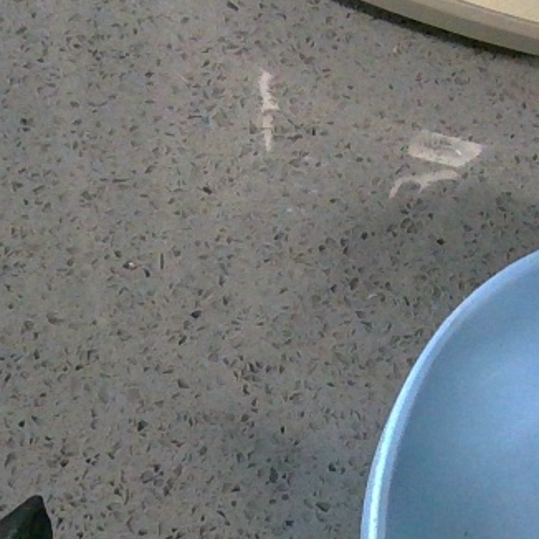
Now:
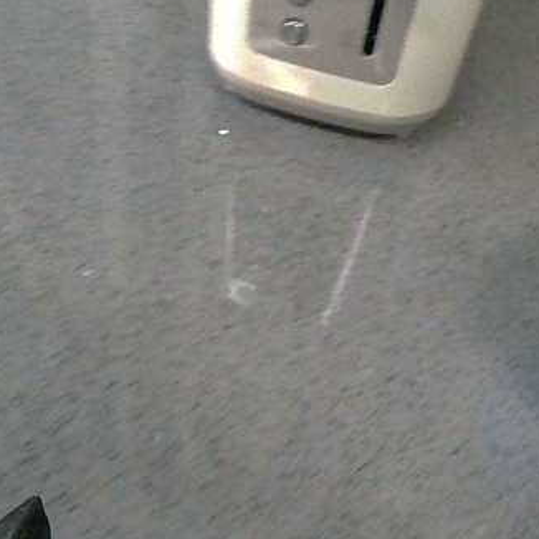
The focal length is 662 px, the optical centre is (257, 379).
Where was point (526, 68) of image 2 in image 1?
out of view
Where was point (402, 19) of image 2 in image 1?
out of view
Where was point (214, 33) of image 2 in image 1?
out of view
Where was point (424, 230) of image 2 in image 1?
out of view
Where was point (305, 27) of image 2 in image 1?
out of view
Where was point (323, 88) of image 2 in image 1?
out of view
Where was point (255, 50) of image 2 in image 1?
out of view
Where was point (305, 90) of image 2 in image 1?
out of view
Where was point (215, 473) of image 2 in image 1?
out of view
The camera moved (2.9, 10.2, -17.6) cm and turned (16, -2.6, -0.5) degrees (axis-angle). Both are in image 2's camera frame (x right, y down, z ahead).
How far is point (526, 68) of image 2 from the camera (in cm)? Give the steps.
In image 1: out of view, so can't triangulate
Depth ≈ 49.3 cm
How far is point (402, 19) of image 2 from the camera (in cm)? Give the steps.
In image 1: out of view, so can't triangulate
Depth ≈ 33.5 cm
